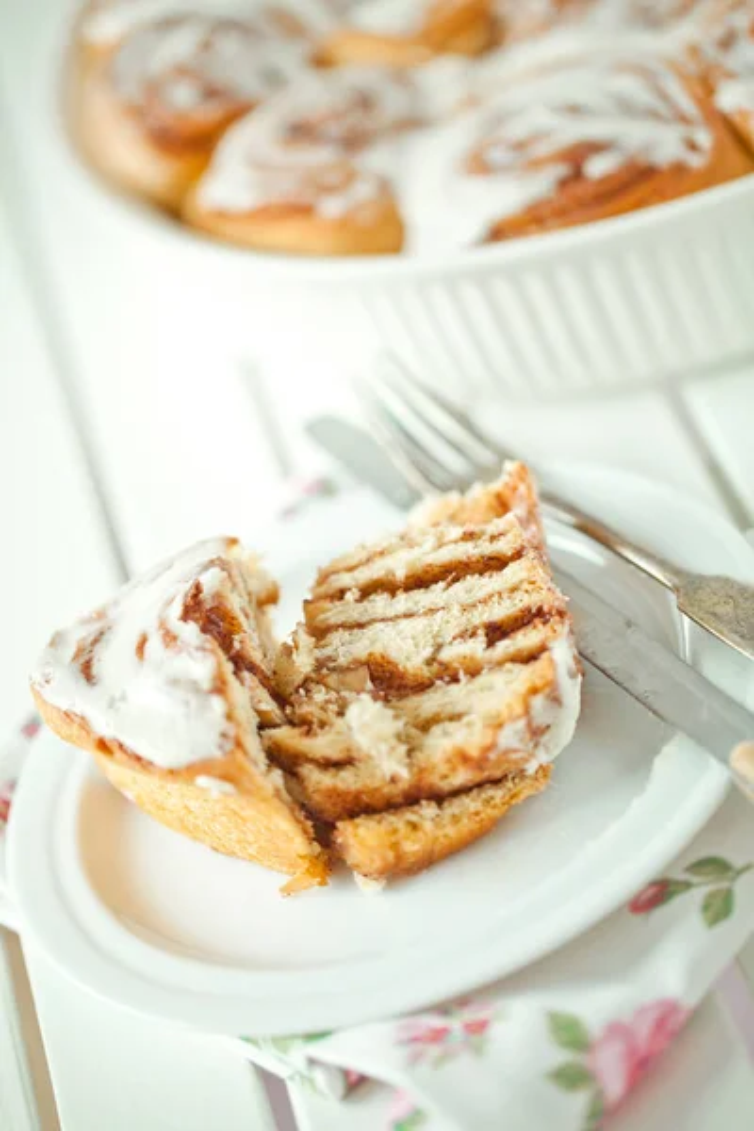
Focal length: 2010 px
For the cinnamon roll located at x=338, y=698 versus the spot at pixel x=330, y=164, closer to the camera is the cinnamon roll located at x=338, y=698.
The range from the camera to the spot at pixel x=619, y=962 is 45 centimetres.
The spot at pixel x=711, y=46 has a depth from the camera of 71 centimetres.
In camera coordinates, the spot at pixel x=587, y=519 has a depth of 55 centimetres.
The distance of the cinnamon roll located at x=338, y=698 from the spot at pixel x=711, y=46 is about 34 centimetres.
